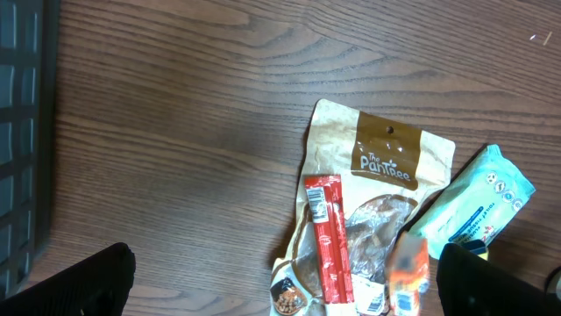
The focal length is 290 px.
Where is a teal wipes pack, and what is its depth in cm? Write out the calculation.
Position in the image: (478, 204)
Edge pixels: (449, 186), (497, 232)
Apparent span = √((497 - 449)² + (232 - 186)²) = 66 px
Physical span ≈ 7.2 cm
Distance from the camera = focal length × physical span / apparent span = 290 × 7.2 / 66 = 31.6 cm
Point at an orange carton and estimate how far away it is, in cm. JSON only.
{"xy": [408, 270], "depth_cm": 26.9}
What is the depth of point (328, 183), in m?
0.258
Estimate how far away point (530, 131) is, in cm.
30.3
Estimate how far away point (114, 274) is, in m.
0.075
